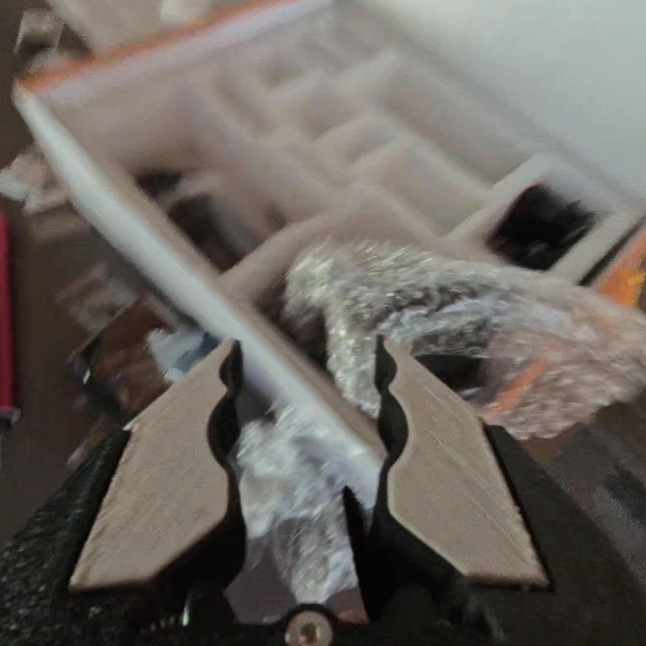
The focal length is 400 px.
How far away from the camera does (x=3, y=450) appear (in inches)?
8.83

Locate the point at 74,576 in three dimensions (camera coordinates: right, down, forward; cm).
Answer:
(-3.9, 4.0, 5.6)

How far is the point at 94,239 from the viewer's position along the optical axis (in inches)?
12.44

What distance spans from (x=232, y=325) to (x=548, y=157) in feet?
0.88

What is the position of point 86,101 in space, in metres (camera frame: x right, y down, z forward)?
(-0.164, -0.147, 0.296)

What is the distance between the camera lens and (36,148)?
35.9 cm

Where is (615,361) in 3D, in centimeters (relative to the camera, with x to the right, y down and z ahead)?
(12.1, 1.8, 16.7)

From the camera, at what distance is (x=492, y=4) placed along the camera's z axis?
0.33m

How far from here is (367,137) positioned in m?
0.31

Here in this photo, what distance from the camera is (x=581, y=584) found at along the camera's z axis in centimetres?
5.6

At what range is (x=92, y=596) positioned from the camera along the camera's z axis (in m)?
0.05

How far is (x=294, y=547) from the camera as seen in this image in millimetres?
212

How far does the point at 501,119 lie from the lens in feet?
1.12
